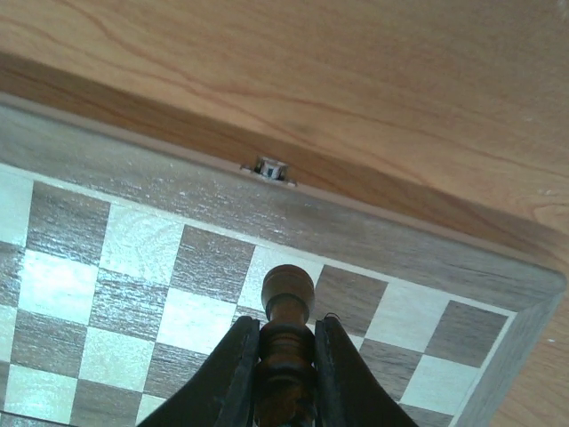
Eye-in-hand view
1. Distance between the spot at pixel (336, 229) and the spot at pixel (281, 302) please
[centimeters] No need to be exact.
~6 cm
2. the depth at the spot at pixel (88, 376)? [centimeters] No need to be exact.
~16 cm
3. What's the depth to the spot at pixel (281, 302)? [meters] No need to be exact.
~0.10 m
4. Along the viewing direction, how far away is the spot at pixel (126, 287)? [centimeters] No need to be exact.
~15 cm
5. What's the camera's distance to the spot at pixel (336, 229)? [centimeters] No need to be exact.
~15 cm
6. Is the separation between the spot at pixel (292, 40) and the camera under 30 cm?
yes
